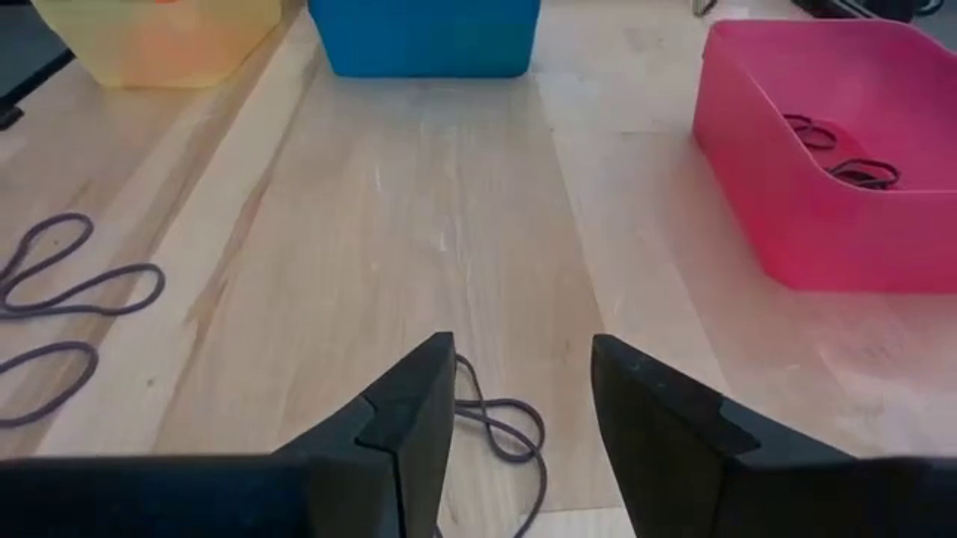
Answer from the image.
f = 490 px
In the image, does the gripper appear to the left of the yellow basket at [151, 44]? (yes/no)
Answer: no
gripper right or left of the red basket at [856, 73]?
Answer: left
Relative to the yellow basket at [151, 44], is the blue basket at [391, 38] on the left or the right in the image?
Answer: right
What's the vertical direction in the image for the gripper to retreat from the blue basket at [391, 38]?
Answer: down
